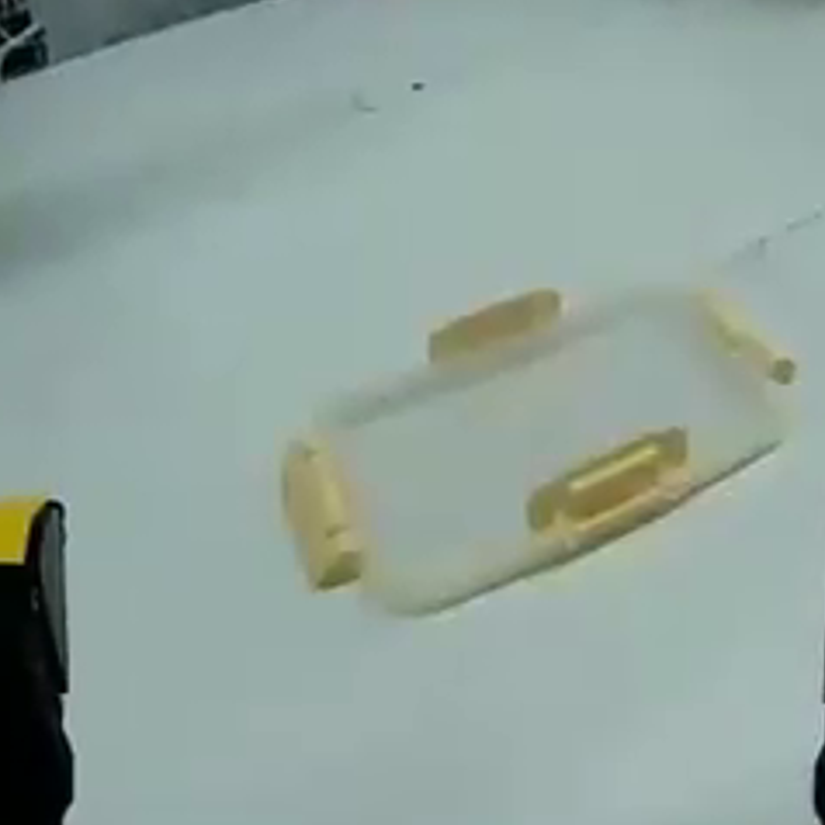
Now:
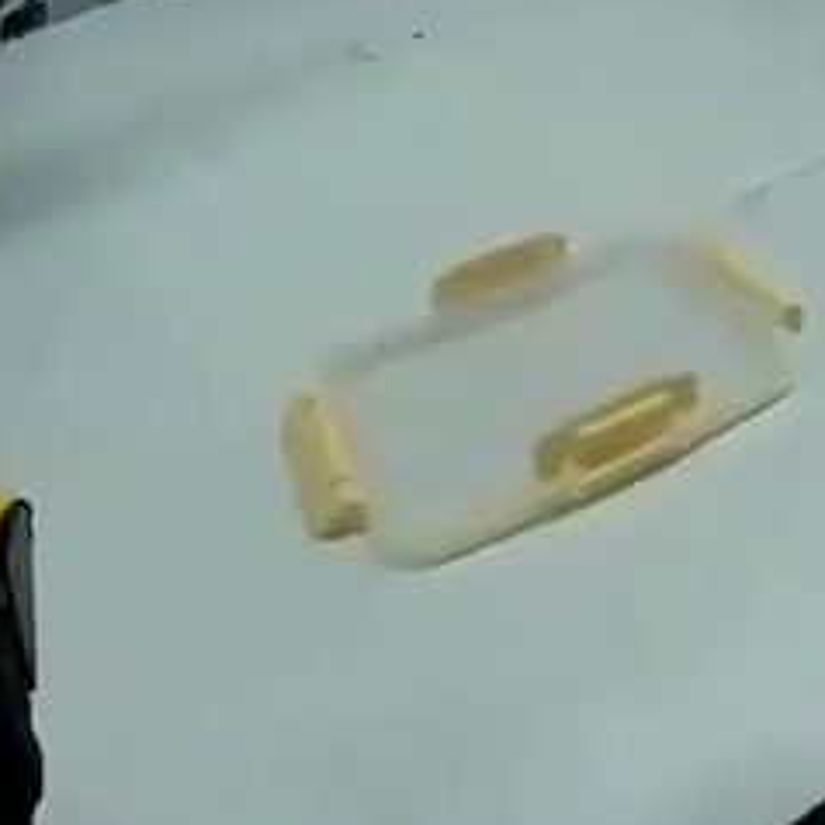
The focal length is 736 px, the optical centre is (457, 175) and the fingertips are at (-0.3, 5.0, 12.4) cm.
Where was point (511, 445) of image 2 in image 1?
[505, 497]
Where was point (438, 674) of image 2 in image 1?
[432, 718]
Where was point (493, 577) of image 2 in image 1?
[488, 624]
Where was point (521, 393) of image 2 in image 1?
[515, 446]
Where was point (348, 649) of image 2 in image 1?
[344, 694]
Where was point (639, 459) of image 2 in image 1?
[631, 510]
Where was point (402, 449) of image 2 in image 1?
[398, 500]
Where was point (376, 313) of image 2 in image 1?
[375, 364]
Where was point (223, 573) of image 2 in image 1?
[222, 618]
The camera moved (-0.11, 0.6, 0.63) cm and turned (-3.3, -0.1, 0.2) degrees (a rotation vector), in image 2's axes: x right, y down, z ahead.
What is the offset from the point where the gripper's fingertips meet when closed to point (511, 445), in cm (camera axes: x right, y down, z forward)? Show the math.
In image 1: (505, 497)
Lens distortion: too large to triangulate
Depth by eye: about 25.3 cm
Right of the camera: about 1.9 cm
Down from the camera: about 9.7 cm
Offset = (right, down, depth) - fingertips = (1.9, 9.7, 25.3) - (-0.3, 5.0, 12.4) = (2.2, 4.7, 12.9) cm
Is that point where the fingertips would close? no
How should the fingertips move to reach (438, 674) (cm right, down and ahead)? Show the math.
In image 1: (432, 718)
Lens distortion: too large to triangulate
Depth by eye: about 18.0 cm
Right of the camera: about -0.6 cm
Down from the camera: about 14.6 cm
Offset = (right, down, depth) - fingertips = (-0.6, 14.6, 18.0) - (-0.3, 5.0, 12.4) = (-0.3, 9.6, 5.6) cm
Is that point where the fingertips would close? no
